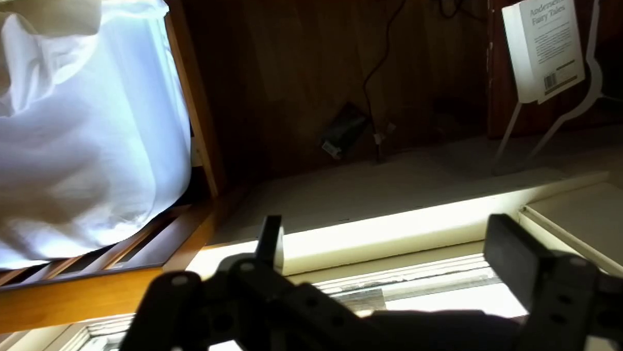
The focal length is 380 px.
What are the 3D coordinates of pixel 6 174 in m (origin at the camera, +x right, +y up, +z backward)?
(-0.471, 0.002, -0.591)

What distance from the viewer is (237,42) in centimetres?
126.5

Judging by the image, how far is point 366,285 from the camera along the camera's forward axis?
704mm

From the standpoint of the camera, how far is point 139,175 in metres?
0.635

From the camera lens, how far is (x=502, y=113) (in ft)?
2.696

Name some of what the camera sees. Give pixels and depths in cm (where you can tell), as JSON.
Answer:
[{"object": "book", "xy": [551, 50], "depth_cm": 73.0}, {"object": "floor", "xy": [288, 72], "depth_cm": 127.9}, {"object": "thin cord", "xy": [387, 47]}]

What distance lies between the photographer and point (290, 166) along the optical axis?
1.377 metres

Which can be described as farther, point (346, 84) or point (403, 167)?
point (346, 84)

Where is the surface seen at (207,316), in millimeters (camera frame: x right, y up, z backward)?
(-30, -41, -110)

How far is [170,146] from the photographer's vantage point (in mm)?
733

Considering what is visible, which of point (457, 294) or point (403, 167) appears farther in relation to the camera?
point (403, 167)

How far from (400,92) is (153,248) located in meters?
0.951

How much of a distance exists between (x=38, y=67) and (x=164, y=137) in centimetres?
22.8

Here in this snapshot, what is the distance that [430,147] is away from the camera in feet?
4.106

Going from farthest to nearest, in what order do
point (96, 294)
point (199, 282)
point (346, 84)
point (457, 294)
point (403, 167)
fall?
point (346, 84) > point (403, 167) > point (457, 294) > point (96, 294) > point (199, 282)

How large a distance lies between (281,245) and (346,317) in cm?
6.4

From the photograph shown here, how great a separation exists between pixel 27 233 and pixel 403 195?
680mm

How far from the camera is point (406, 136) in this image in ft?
4.311
